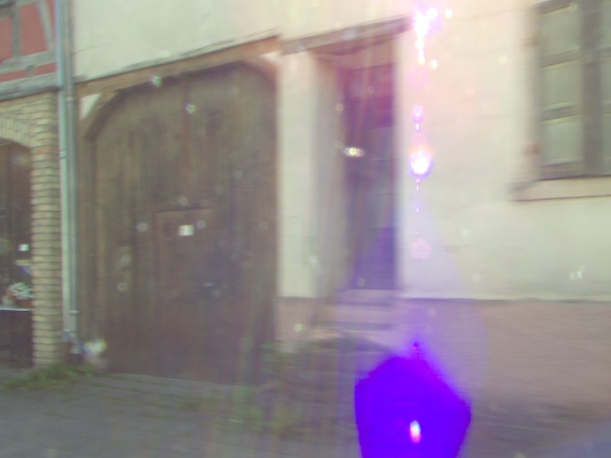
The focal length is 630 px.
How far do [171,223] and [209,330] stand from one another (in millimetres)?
1305

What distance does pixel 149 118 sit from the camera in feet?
26.0

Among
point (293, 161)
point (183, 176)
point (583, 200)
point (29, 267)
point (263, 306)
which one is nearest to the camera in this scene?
point (583, 200)

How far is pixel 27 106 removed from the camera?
28.2ft

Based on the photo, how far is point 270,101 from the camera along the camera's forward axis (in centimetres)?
691

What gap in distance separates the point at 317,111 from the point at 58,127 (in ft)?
12.1

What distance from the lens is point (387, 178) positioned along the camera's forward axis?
24.6 ft

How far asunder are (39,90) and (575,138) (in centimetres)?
691

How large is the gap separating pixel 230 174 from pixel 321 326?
2.03 metres

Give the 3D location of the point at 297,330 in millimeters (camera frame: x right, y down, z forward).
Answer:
(-63, 955, 6206)

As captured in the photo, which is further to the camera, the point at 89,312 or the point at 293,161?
the point at 89,312

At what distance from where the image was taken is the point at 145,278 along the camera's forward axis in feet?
26.0

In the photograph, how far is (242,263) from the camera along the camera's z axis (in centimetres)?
705

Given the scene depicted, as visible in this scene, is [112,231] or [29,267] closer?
[112,231]

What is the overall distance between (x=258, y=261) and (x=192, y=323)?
3.86ft

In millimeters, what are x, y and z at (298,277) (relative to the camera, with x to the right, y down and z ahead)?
(-58, 462, 6297)

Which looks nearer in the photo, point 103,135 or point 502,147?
point 502,147

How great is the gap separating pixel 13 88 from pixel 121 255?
282 cm

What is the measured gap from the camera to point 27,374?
7892 mm

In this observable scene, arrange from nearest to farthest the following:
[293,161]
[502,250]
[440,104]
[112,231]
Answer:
[502,250]
[440,104]
[293,161]
[112,231]

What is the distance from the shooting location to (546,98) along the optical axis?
481cm

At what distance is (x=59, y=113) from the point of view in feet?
27.5

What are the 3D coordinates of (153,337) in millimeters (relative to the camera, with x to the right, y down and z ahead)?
(-1749, 1236, 7810)
